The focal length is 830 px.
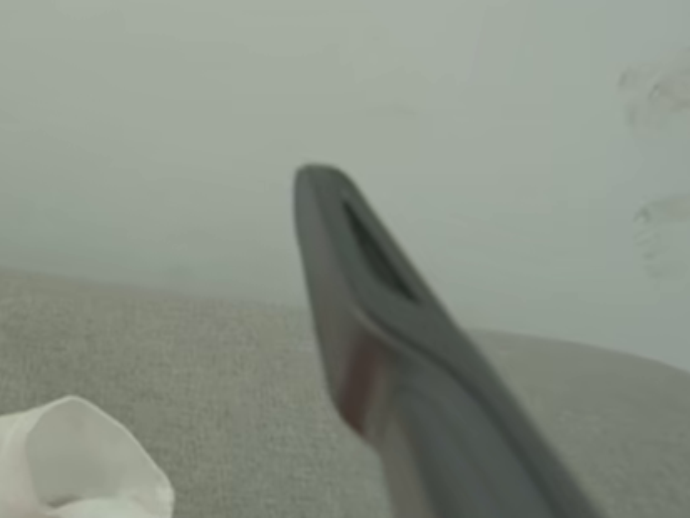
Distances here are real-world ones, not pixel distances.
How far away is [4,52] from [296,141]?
9.12 inches

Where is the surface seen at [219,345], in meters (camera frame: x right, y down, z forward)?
(-0.063, 0.044, 0.420)

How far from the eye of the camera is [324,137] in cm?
62.6

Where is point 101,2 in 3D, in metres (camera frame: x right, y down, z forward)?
(-0.170, -0.184, 0.551)

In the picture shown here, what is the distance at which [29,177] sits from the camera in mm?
605

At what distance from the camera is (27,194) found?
61.1 centimetres

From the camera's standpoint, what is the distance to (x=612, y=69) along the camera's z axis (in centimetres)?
63.5

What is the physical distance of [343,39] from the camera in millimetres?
594

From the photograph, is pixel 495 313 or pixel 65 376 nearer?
pixel 65 376

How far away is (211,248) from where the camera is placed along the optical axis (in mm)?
657

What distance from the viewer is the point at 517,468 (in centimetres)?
7.5

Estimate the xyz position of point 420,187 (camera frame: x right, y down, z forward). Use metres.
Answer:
(0.056, -0.056, 0.657)

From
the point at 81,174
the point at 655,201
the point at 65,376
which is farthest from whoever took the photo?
the point at 655,201

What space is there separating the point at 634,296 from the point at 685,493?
1.085 feet

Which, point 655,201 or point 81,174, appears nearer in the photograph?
point 81,174

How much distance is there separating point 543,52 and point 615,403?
264 mm

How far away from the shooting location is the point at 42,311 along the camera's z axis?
40.8 centimetres

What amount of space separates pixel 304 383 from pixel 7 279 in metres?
0.17

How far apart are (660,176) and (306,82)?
0.27 m

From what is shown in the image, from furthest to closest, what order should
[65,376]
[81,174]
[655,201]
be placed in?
[655,201], [81,174], [65,376]

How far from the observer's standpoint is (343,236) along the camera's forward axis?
95 mm

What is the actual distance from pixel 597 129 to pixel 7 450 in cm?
53.9

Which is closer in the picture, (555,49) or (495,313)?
(555,49)
